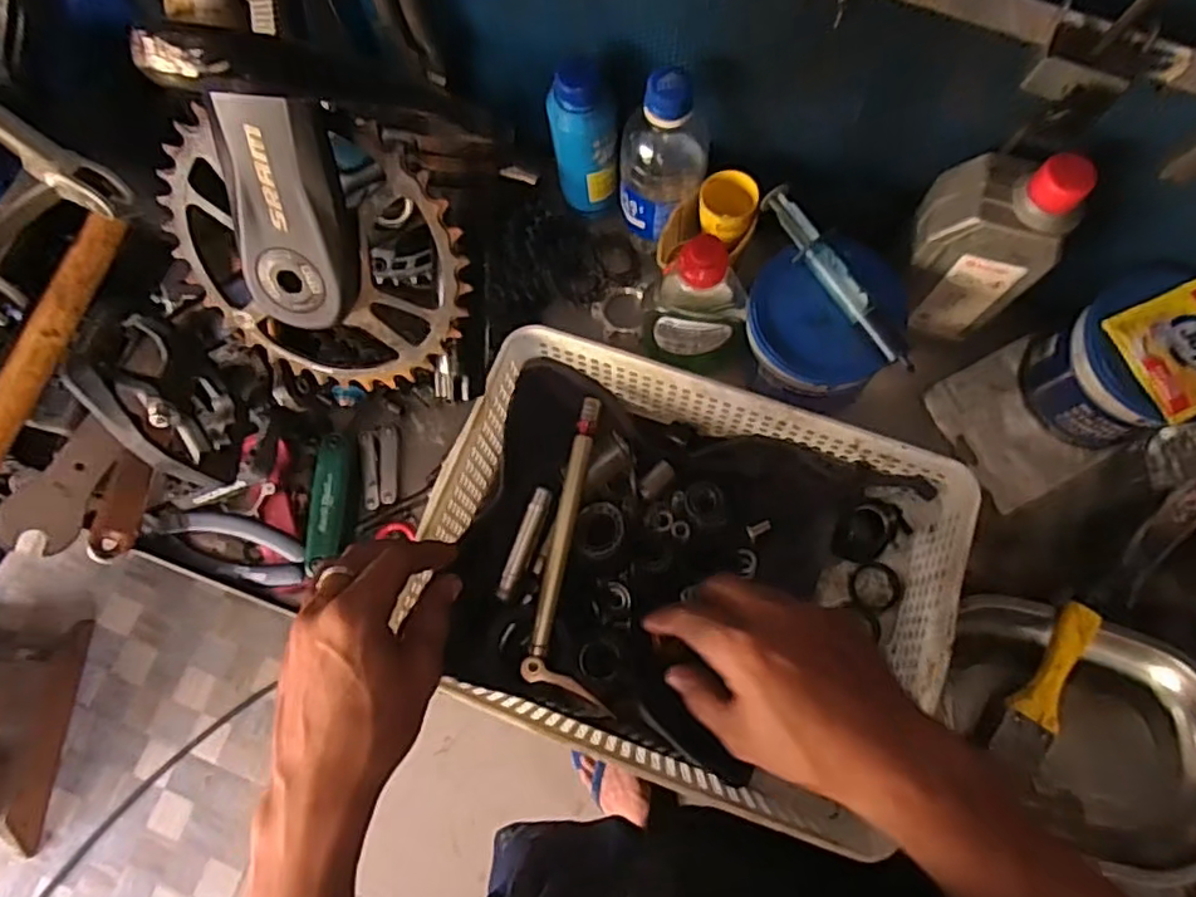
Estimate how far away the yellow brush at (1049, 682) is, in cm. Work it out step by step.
Opposite edges: (1076, 601), (1011, 768)
Actual size across the line of sight ≈ 12.0 cm
Size in pixels = √((1076 − 1011)² + (768 − 601)²) = 179 px
Focal length ≈ 730 px
Depth = focal length × actual size / size in pixels = 730 × 12.0 / 179 = 48.9 cm
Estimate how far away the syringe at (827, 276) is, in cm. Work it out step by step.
Opposite edges: (769, 192), (908, 367)
Actual size across the line of sight ≈ 14.8 cm
Size in pixels = √((908 − 769)² + (367 − 192)²) = 223 px
Depth = focal length × actual size / size in pixels = 730 × 14.8 / 223 = 48.4 cm
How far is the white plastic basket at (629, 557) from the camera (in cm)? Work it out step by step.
Opposite edges: (422, 509), (944, 683)
Actual size across the line of sight ≈ 37.2 cm
Size in pixels = √((944 − 422)² + (683 − 509)²) = 550 px
Depth = focal length × actual size / size in pixels = 730 × 37.2 / 550 = 49.4 cm
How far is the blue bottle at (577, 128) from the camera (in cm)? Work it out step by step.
Opposite edges: (570, 59), (599, 214)
Actual size across the line of sight ≈ 11.7 cm
Size in pixels = √((599 − 570)² + (214 − 59)²) = 158 px
Depth = focal length × actual size / size in pixels = 730 × 11.7 / 158 = 54.1 cm
